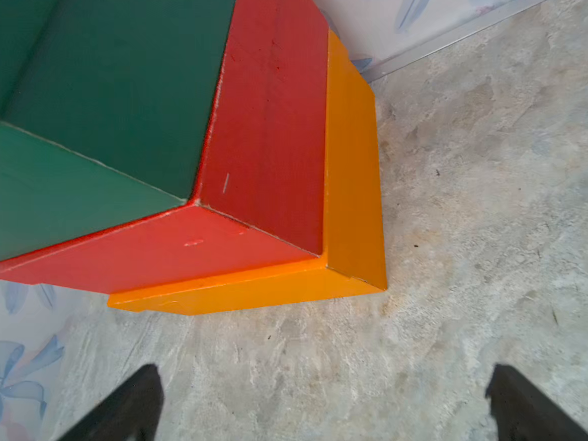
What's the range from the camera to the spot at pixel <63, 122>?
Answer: Estimated at 14.3 cm.
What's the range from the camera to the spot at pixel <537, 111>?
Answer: Estimated at 29.8 cm.
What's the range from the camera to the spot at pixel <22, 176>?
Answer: Estimated at 16.8 cm.
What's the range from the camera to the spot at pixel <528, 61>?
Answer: Estimated at 31.6 cm.
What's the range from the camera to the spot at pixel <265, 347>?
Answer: Estimated at 43.6 cm.
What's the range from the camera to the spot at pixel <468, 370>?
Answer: Estimated at 28.1 cm.
